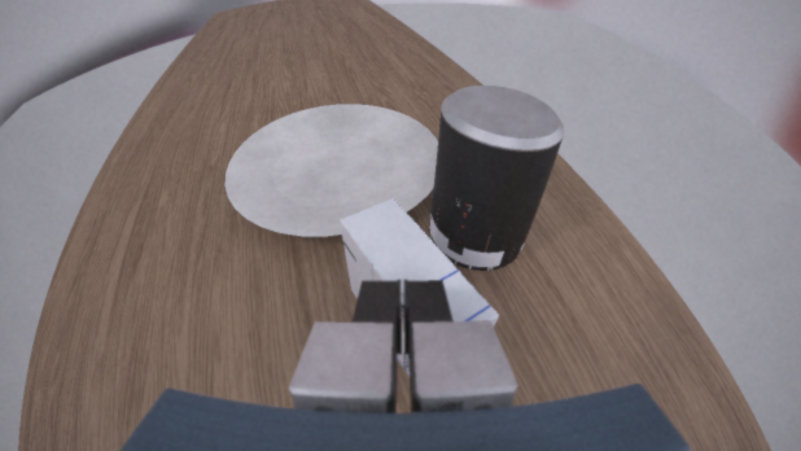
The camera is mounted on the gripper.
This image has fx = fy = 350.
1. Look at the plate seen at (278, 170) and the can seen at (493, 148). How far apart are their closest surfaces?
Approx. 1.0 centimeters.
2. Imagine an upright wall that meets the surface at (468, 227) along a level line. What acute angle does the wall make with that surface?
Approx. 0°.
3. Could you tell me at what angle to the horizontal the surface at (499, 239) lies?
Approx. 90°.
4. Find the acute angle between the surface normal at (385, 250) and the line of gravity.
Approx. 0°.
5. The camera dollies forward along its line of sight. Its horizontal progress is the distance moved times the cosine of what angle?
Approx. 46°.
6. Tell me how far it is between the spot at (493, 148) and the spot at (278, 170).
Approx. 22.0 centimeters.
